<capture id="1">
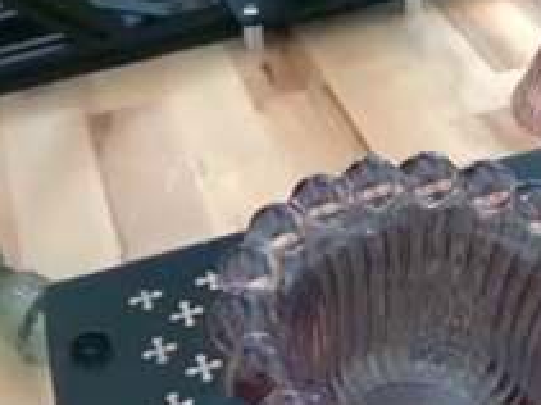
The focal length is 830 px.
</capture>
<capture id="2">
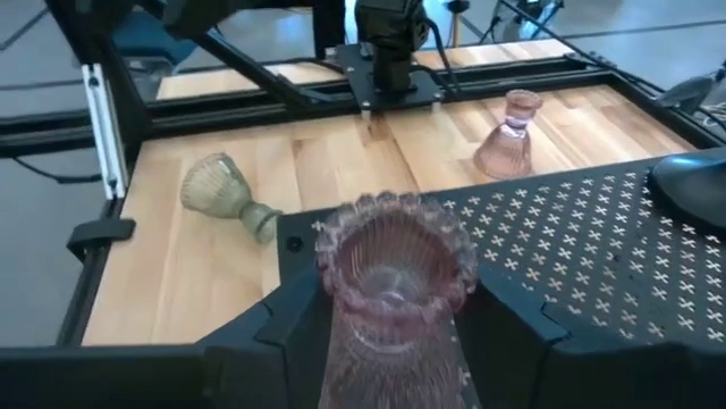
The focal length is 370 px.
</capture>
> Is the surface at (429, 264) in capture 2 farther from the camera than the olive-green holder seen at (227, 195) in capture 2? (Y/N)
N
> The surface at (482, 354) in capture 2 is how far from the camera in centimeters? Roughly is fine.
Roughly 8 centimetres from the viewpoint.
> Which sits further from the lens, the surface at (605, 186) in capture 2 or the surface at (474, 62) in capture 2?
It would be the surface at (474, 62) in capture 2.
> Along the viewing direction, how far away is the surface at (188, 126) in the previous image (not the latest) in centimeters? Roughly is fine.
Approximately 47 centimetres.
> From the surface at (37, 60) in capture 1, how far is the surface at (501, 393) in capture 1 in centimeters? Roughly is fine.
46 centimetres
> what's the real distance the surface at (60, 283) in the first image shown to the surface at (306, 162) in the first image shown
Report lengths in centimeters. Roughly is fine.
I'd say 25 centimetres.
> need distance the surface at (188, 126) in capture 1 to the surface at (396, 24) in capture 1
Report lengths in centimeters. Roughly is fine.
Estimated: 15 centimetres.
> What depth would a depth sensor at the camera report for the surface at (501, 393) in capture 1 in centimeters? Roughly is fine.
It's roughly 9 centimetres from the lens.
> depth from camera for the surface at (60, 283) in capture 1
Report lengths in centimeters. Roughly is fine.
Approximately 20 centimetres.
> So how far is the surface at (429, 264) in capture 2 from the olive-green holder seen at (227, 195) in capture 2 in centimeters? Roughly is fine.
About 32 centimetres, straight-line.
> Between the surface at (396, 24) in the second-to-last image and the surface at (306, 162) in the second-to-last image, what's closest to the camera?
That's the surface at (306, 162) in the second-to-last image.
